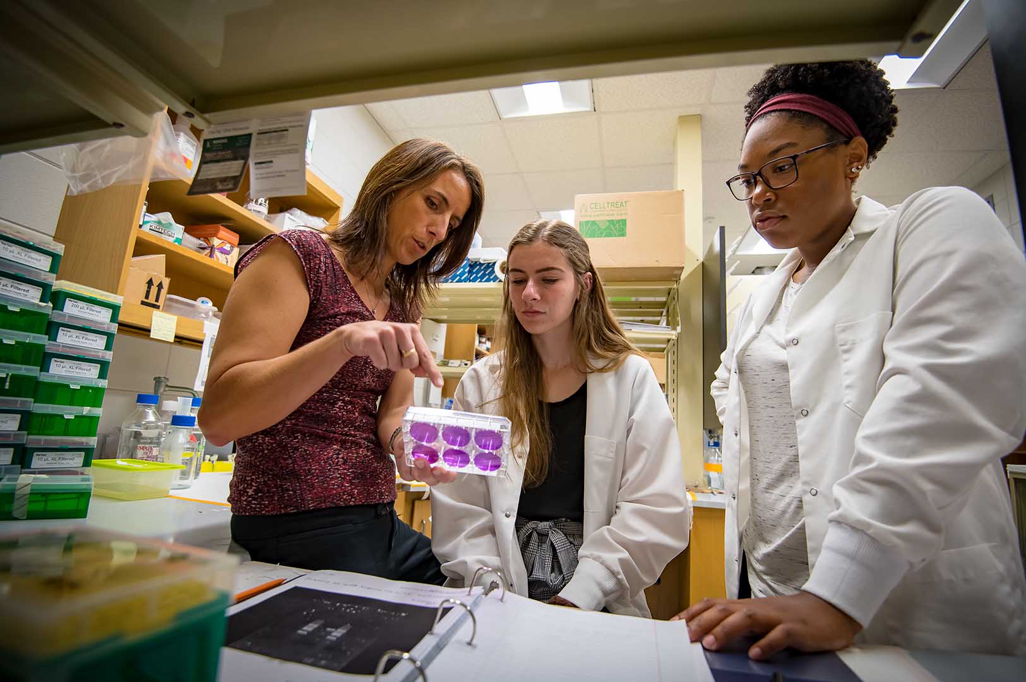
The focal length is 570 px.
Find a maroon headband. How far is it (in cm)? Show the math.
Position in the image: (812, 108)
Endpoints: (766, 103), (858, 126)
Apparent size = √((858 - 766)² + (126 - 103)²) = 95 px
True size ≈ 12.2 cm
Depth = focal length × true size / apparent size = 570 × 12.2 / 95 = 73.2 cm
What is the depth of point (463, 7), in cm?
41.8
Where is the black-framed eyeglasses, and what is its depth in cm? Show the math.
Position in the image: (774, 173)
Endpoints: (730, 193), (850, 139)
Apparent size = √((850 - 730)² + (193 - 139)²) = 132 px
True size ≈ 16.8 cm
Depth = focal length × true size / apparent size = 570 × 16.8 / 132 = 72.5 cm
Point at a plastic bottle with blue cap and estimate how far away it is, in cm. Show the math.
Position in the image: (180, 445)
Endpoints: (180, 489), (183, 398)
Apparent size = √((183 - 180)² + (489 - 398)²) = 91 px
True size ≈ 18.6 cm
Depth = focal length × true size / apparent size = 570 × 18.6 / 91 = 116.5 cm
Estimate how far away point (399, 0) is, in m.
0.417
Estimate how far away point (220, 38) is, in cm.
44.7
